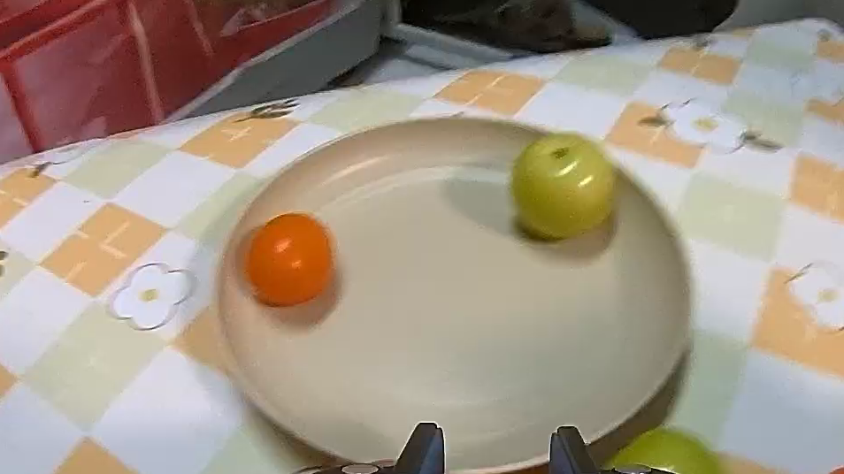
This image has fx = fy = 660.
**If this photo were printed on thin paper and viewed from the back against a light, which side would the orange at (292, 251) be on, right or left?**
Right.

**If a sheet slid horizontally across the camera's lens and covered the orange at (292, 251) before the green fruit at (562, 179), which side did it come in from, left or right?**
Left.

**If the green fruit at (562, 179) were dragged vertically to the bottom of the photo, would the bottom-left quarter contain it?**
No.

